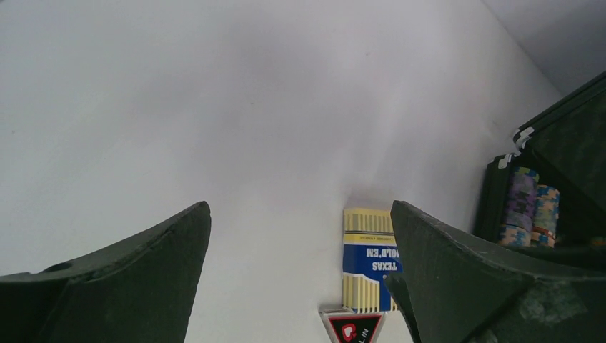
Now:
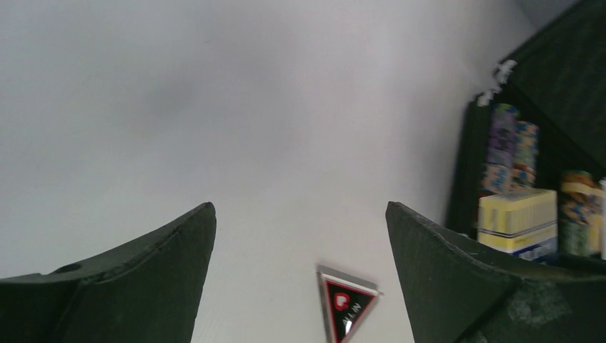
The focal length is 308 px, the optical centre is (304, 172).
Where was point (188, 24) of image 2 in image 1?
[239, 89]
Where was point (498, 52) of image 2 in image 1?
[520, 118]
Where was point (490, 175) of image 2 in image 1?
[508, 236]
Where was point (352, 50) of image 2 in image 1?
[378, 112]
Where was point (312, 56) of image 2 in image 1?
[342, 117]
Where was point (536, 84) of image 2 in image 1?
[557, 151]
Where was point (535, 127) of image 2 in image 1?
[556, 192]
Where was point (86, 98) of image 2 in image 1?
[153, 147]
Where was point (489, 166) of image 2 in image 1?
[508, 228]
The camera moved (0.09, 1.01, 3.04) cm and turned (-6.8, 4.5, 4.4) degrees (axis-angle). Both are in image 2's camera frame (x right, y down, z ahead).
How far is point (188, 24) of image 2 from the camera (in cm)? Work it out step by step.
Match in image 1: (239, 89)
Lens distortion: small
Corrected for the turn = (239, 89) rotated by (6.8, -4.5, -4.4) degrees = (202, 53)
Parallax in y = 53 - 24 = 29 px
Pixels from centre = 53 - 172 = -119 px
Depth = (focal length * move down - pixels from centre * move ahead) / parallax = (308 * 1.01 - (-119) * 3.04) / 29 = (311.08 - (-361.76)) / 29 = 672.84 / 29 = 23.2 cm
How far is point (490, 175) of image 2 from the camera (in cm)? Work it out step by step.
Match in image 1: (508, 236)
Lens distortion: small
Corrected for the turn = (508, 236) rotated by (6.8, -4.5, -4.4) degrees = (475, 183)
Parallax in x = 475 - 490 = -15 px
Pixels from centre = 475 - 304 = 171 px
Depth = (focal length * move right - pixels from centre * move ahead) / parallax = (308 * 0.09 - 171 * 3.04) / (-15) = (27.72 - 519.84) / (-15) = -492.12 / (-15) = 32.8 cm
